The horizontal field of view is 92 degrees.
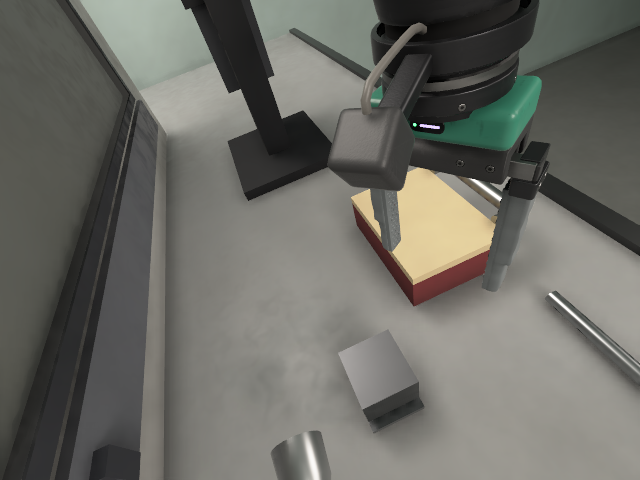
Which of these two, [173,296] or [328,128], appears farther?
[328,128]

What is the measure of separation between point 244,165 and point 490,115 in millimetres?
642

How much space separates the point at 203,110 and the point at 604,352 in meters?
1.176

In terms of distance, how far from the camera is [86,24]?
0.732 m

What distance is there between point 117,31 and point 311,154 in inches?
50.12

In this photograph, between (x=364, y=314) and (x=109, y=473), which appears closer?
(x=109, y=473)

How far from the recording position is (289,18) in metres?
1.506

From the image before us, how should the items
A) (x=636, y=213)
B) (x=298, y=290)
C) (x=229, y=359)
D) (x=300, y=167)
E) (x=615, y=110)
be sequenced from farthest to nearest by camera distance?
(x=615, y=110), (x=636, y=213), (x=300, y=167), (x=298, y=290), (x=229, y=359)

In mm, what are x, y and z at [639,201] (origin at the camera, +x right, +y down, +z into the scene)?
(1343, -162, 1306)

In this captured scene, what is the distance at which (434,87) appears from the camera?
136 mm

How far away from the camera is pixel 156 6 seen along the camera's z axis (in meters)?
1.317

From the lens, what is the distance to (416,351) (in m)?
0.374

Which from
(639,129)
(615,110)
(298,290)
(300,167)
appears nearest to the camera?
(298,290)

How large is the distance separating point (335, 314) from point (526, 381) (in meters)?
0.227

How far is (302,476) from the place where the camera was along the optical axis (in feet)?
0.737

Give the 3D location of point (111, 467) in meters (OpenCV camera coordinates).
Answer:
(-0.174, 0.189, 0.259)

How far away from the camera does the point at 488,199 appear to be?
41.6 cm

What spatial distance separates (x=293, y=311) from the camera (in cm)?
45.2

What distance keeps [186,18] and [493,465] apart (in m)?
1.779

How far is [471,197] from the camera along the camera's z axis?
0.517m

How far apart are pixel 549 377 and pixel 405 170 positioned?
13.38 inches

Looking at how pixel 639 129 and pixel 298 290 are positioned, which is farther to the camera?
pixel 639 129

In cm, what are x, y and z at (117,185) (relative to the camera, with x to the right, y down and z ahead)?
(-35.1, -9.4, 53.8)
